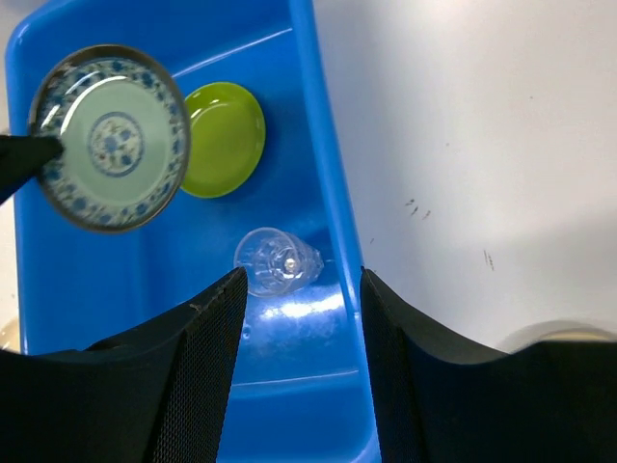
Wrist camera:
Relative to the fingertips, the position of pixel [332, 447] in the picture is lower.
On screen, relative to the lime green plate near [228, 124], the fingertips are lower.
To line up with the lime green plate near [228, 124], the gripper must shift left.
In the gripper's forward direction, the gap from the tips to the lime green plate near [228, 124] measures 337mm.
